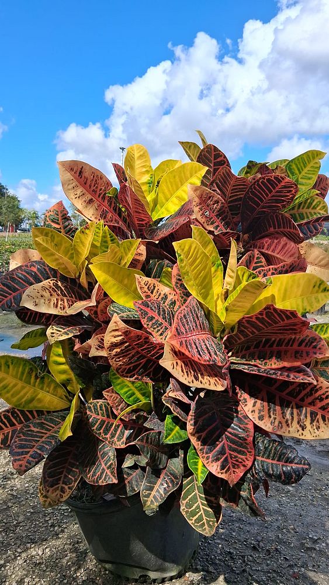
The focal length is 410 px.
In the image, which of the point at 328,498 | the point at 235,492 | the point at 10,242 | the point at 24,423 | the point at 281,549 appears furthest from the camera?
the point at 10,242

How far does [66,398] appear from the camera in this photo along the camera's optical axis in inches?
50.0

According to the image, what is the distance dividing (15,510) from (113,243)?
6.50 feet

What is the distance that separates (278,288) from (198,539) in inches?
58.9

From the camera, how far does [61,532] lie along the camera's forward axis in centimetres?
216

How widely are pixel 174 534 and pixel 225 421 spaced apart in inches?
39.0

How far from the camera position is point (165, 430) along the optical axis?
1.00m

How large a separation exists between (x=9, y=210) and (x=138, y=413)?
46560 mm

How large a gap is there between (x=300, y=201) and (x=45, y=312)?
0.85m

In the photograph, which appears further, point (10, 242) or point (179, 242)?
point (10, 242)

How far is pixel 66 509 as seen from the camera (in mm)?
2389

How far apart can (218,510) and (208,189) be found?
0.83 metres

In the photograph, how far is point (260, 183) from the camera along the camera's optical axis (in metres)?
1.15

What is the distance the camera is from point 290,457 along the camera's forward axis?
101 centimetres

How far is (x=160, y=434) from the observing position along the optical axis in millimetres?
1138

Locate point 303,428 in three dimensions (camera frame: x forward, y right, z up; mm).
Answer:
(913, 308, -300)

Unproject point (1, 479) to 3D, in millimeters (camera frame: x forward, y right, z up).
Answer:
(2738, -1082, -1239)

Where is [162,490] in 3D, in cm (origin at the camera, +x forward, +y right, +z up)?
(110, -1, -53)

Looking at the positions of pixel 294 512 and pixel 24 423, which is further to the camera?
pixel 294 512

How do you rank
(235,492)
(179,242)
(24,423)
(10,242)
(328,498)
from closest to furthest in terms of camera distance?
(179,242)
(235,492)
(24,423)
(328,498)
(10,242)

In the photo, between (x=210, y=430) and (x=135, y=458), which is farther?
(x=135, y=458)

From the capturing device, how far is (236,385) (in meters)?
0.99

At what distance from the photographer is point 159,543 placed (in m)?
1.66
